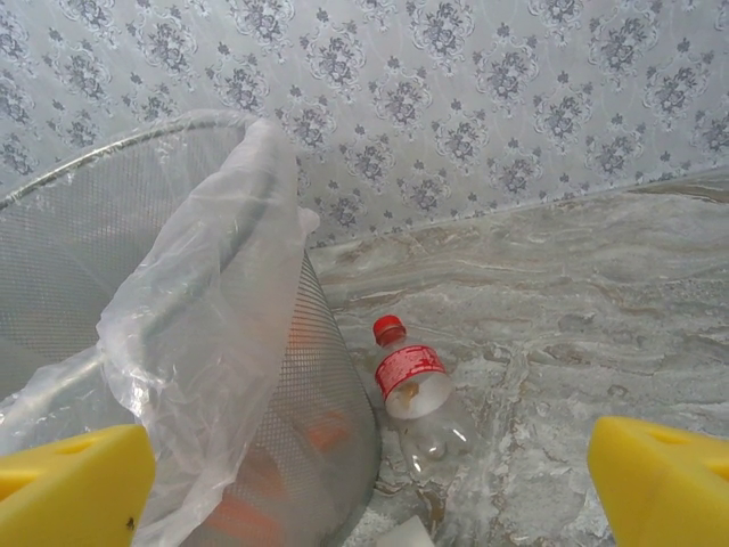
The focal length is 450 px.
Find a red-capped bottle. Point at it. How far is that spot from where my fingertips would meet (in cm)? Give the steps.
Where the fingertips would meet: at (371, 442), depth ≈ 9.3 cm
Red-capped bottle: at (436, 427), depth ≈ 39.4 cm
Forward = object depth − fingertip depth = 39.4 − 9.3 = 30.1 cm
Right of the fingertips ≈ 6.2 cm
Down from the fingertips ≈ 10.1 cm
Total distance = √(forward² + right² + down²) = √(30.1² + 6.2² + 10.1²) = 32.3 cm
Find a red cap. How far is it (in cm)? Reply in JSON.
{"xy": [385, 327], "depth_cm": 42.8}
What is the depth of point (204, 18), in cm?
46.1
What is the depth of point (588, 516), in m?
0.312
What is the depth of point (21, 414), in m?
0.136
